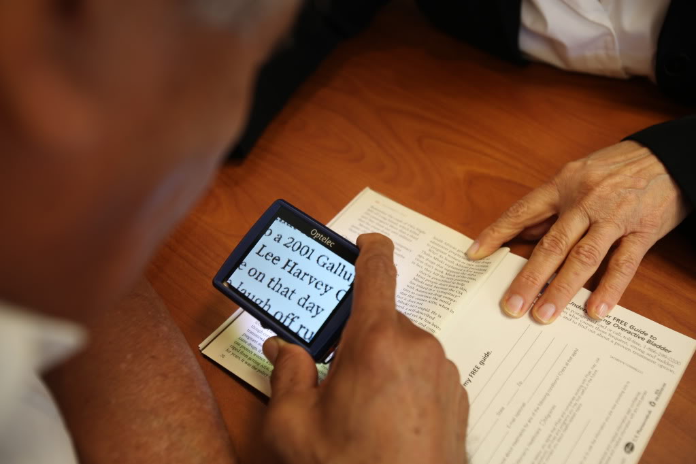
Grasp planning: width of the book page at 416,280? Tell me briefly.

Around 4.2 inches, I'd say.

